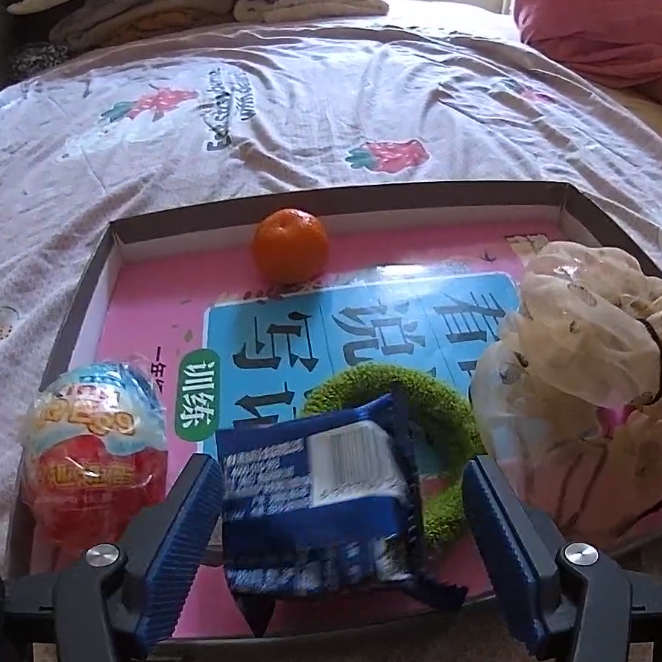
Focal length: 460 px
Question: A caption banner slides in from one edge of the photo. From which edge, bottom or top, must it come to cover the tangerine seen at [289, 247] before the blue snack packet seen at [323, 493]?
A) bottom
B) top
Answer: B) top

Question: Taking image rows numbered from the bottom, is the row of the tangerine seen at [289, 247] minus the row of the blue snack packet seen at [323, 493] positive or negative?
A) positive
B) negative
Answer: A) positive

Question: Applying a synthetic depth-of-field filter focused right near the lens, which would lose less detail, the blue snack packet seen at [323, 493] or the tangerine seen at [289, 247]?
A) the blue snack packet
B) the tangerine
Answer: A) the blue snack packet

